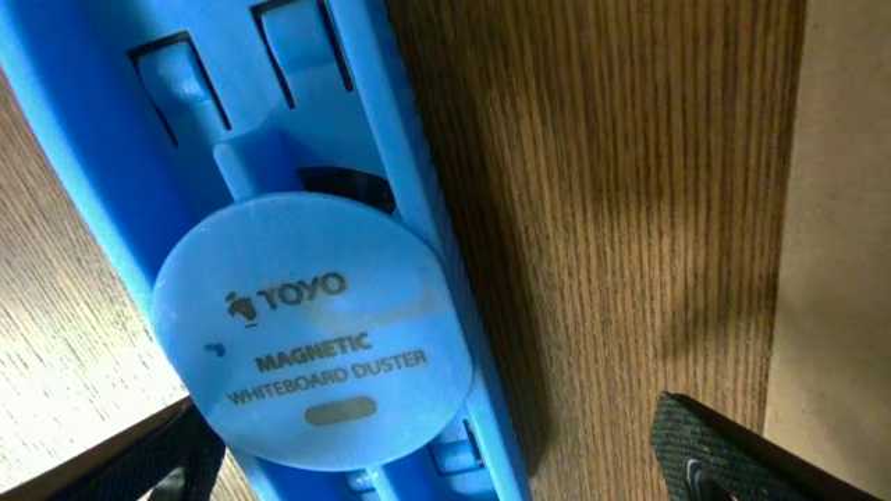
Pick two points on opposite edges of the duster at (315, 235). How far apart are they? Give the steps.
Physical size: about 5.5 cm
Opposite edges: (130, 292), (441, 197)
Size in the image = sqrt((441 - 130)^2 + (292 - 197)^2) = 325 px
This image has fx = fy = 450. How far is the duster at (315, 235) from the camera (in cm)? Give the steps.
Distance = focal length * physical size / size in the image = 450 * 5.5 / 325 = 7.6 cm
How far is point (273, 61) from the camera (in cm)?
7.5
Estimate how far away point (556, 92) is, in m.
0.086
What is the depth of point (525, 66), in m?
0.084
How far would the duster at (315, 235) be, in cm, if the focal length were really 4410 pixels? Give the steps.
Distance = focal length * physical size / size in the image = 4410 * 5.5 / 325 = 74.6 cm
